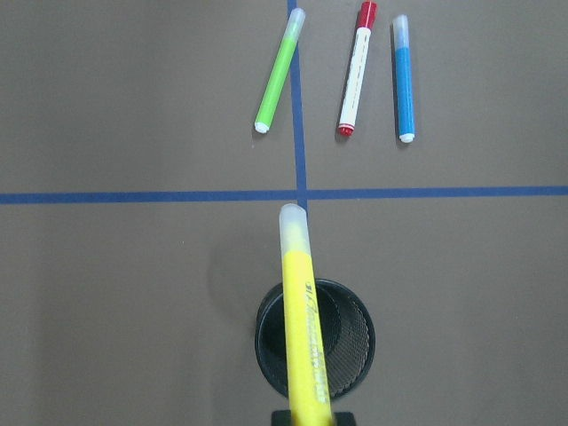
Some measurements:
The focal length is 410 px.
Please tell me the depth of the point at <234, 373> as seen from the camera. In millimetres, please. Answer: 388 millimetres
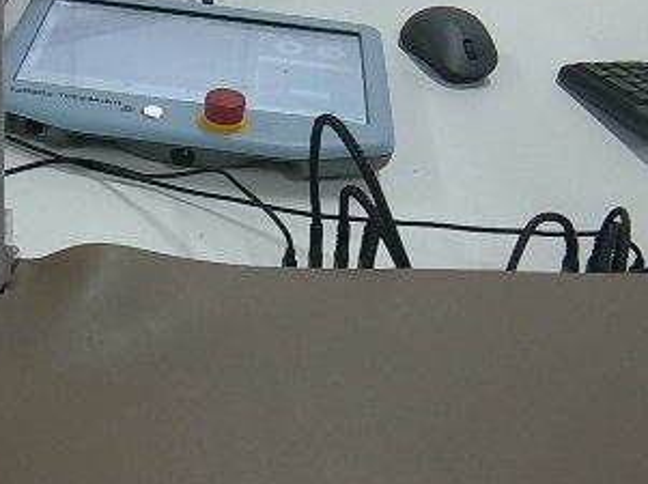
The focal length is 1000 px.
Please tell me the depth of the point at <233, 54> as seen from the camera. In millimetres, please. Answer: 815 millimetres
